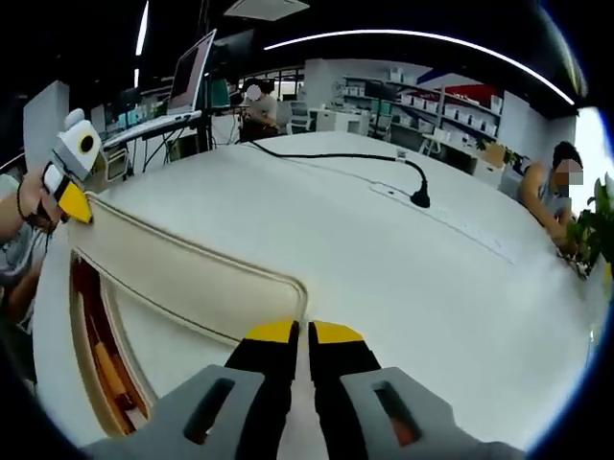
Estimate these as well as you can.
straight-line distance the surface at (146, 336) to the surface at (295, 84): 626.4 centimetres.
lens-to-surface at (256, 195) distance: 29.0 centimetres.
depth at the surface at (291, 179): 34.4 centimetres.
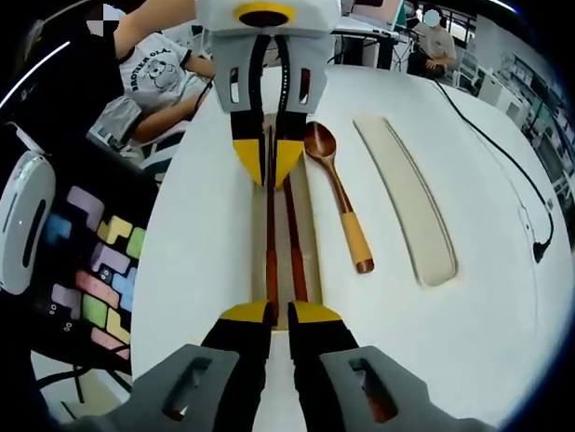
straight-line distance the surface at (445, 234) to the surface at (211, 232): 24.2 centimetres.
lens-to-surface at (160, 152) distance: 38.9 centimetres.
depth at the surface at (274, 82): 33.5 centimetres.
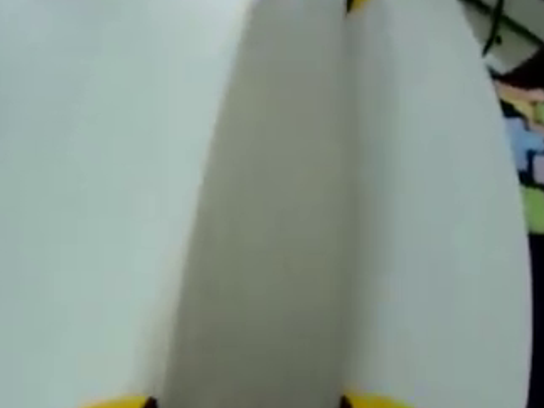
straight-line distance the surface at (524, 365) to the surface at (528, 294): 4.1 centimetres.
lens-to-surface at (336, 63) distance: 14.8 centimetres.
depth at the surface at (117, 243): 13.2 centimetres.
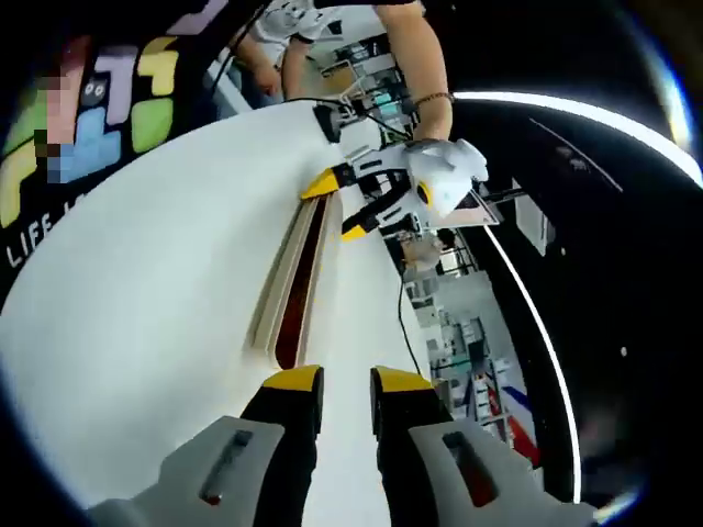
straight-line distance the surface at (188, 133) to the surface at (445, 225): 64.2 centimetres.
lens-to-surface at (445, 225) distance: 62.5 centimetres.
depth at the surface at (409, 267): 263.4 centimetres.
